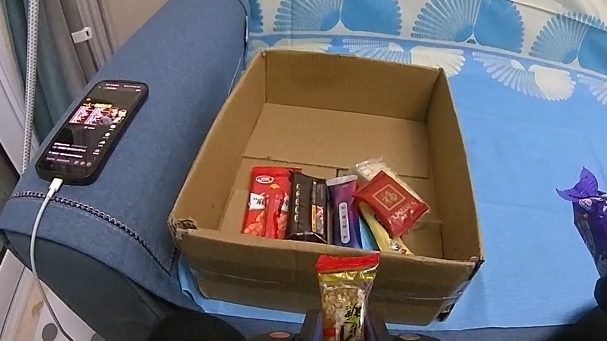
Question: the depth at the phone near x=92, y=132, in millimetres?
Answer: 322mm.

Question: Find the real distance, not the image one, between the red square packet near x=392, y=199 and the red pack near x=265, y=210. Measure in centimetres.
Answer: 14.8cm.

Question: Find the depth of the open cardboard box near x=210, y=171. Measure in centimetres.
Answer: 40.2cm.

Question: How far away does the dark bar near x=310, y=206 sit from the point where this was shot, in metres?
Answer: 0.442m.

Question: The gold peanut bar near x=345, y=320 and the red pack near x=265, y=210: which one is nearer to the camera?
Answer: The gold peanut bar.

